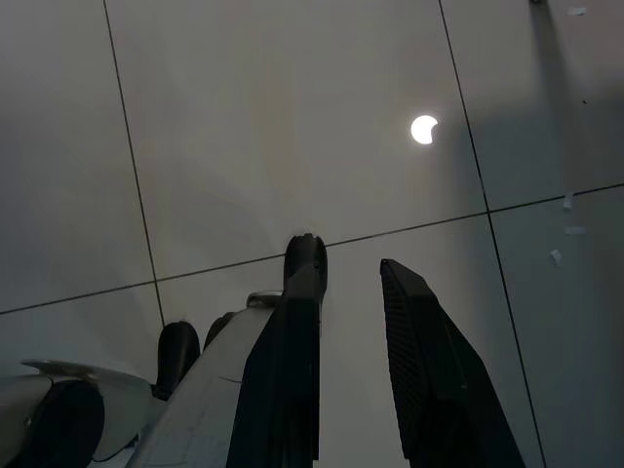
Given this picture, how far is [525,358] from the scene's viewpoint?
0.62 metres

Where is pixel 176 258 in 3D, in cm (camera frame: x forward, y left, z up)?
(63.8, 22.3, -4.5)

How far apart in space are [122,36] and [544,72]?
698mm

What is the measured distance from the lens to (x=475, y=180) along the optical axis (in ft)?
2.06

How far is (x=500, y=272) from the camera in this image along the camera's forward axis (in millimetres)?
624

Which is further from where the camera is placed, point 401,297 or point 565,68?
point 565,68

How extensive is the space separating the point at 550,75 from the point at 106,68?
73.0 cm

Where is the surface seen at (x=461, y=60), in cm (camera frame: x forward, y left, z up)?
(63.1, -23.6, 27.4)

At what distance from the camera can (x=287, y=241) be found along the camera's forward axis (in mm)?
632

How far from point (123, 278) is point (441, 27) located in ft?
2.16

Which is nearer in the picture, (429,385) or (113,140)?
(429,385)

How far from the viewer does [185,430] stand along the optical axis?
0.464 ft

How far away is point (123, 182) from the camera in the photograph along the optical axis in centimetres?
65.1

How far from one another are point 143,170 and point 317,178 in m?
0.29

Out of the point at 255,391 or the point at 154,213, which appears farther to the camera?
the point at 154,213

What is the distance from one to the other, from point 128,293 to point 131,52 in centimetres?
40.5

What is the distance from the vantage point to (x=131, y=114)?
25.81 inches

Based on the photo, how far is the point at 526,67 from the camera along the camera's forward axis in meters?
0.63

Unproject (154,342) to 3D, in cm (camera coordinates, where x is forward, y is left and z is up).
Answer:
(63.5, 25.8, -18.0)

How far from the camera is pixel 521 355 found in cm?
62.1

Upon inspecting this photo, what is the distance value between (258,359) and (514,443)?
0.146 ft
